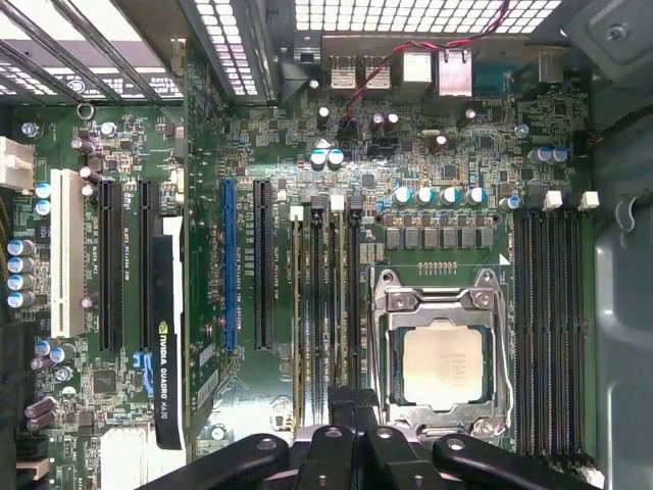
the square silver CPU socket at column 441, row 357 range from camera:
21.6 cm
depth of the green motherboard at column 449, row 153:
22.6 cm
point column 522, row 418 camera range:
22.2 cm
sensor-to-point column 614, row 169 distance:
21.4 cm
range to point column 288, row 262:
22.1 cm
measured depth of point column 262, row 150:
22.2 cm
